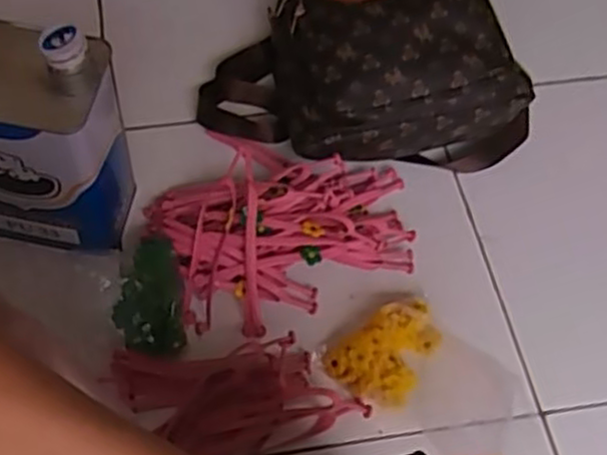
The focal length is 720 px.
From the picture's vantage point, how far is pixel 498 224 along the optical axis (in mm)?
834

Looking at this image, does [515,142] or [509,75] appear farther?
[515,142]

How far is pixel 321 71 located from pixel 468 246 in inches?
9.96

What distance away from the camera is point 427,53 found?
750 mm

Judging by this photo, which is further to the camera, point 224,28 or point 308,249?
point 224,28

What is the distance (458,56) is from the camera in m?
0.754

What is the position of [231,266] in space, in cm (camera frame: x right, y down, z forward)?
(-7.4, 3.9, 74.1)

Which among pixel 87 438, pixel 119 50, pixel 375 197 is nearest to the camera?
pixel 87 438

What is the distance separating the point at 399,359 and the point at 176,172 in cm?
31.1

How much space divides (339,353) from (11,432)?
1.587 feet

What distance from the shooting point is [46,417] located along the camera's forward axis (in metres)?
0.275

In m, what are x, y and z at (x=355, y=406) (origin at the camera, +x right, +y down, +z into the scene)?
(0.048, 0.170, 0.712)

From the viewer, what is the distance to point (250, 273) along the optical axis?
29.28 inches

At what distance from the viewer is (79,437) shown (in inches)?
10.95

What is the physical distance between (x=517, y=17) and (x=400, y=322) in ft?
1.902

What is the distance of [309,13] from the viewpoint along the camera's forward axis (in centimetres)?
78.9

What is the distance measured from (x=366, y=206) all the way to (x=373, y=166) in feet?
0.177

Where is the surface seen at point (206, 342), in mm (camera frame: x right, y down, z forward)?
(-99, 116, 740)

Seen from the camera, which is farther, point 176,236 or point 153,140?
point 153,140

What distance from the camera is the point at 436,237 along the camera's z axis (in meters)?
0.827

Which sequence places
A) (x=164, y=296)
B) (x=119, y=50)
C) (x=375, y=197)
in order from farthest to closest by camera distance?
(x=119, y=50), (x=375, y=197), (x=164, y=296)

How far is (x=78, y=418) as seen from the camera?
0.923 feet

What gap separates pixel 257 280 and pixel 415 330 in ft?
0.538
